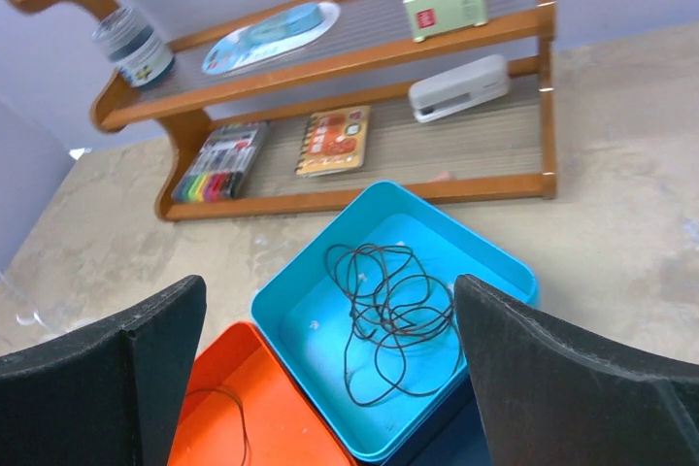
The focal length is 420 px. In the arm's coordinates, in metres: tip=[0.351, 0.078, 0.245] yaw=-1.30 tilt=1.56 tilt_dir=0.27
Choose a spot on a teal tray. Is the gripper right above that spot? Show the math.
Teal tray: at (321, 325)
Where the gripper would land: (456, 431)
Gap right in the picture: about -0.110 m
Gap up in the picture: about 0.107 m
Picture right, in the arm's axes = (cos(yaw), sin(yaw)) = (cos(-1.30), sin(-1.30)) = (0.267, -0.964)
Picture up, in the arm's axes = (-sin(yaw), cos(yaw)) = (0.964, 0.267)
Move = gap right * picture right + gap up * picture up = -0.110 * (0.267, -0.964) + 0.107 * (0.964, 0.267) = (0.074, 0.135) m
Target = tip + move = (0.351, 0.078) + (0.074, 0.135) = (0.425, 0.213) m
Length of the move = sqrt(0.074^2 + 0.135^2) = 0.154 m
Lined up (within 0.02 m)? 0.154 >= 0.02, so no
